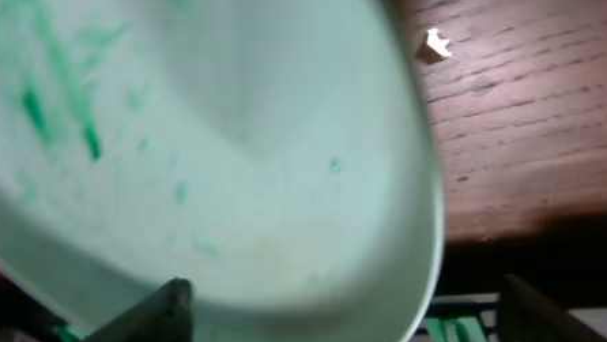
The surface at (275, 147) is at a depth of 12.3 centimetres.
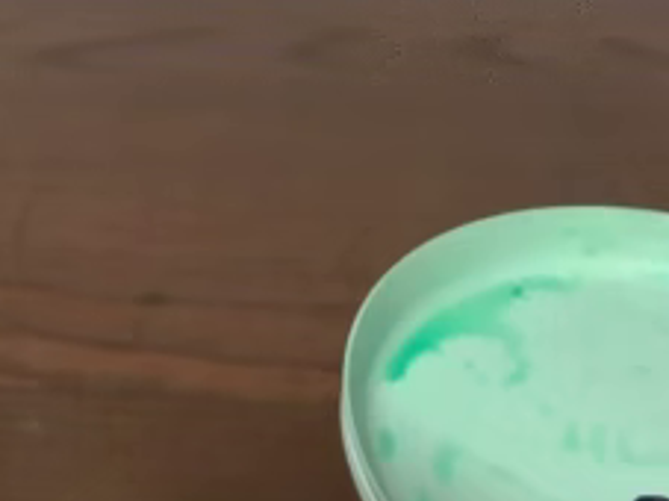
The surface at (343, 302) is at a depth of 35.8 centimetres.
